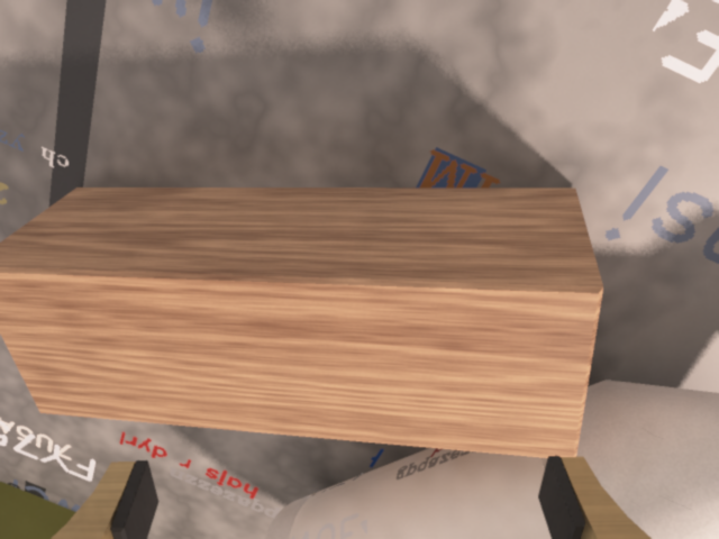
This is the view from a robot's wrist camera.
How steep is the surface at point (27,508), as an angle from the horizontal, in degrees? roughly 90 degrees
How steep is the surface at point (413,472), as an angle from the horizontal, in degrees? roughly 80 degrees
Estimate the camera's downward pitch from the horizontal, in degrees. roughly 56 degrees
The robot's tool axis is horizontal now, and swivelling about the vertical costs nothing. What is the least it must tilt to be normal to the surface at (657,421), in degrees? roughly 5 degrees
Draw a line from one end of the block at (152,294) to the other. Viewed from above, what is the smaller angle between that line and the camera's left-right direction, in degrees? roughly 5 degrees
